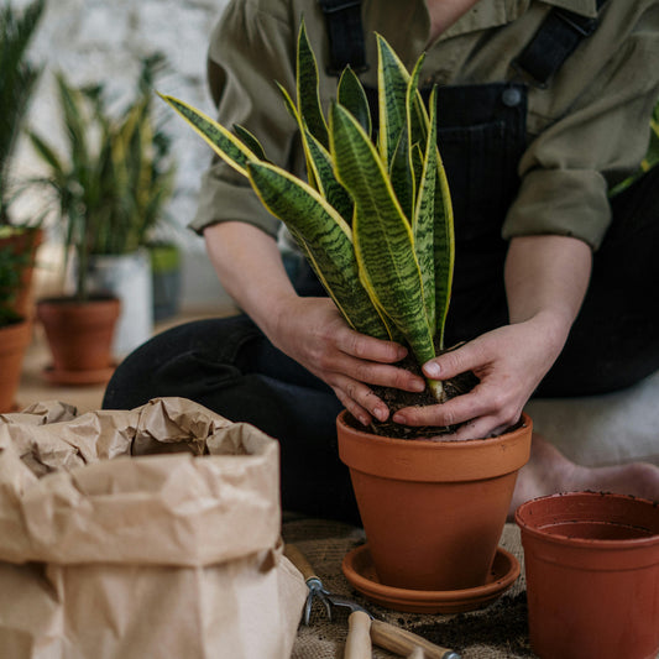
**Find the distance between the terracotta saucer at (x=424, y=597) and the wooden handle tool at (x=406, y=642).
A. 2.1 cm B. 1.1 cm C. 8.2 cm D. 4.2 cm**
C

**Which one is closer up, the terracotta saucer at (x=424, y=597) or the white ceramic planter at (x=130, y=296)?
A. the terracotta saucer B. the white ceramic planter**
A

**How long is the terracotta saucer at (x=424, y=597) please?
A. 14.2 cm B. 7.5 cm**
A

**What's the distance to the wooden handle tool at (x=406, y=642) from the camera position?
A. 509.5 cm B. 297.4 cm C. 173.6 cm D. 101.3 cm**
D

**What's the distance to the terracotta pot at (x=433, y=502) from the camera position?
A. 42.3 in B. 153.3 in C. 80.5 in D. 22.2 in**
A

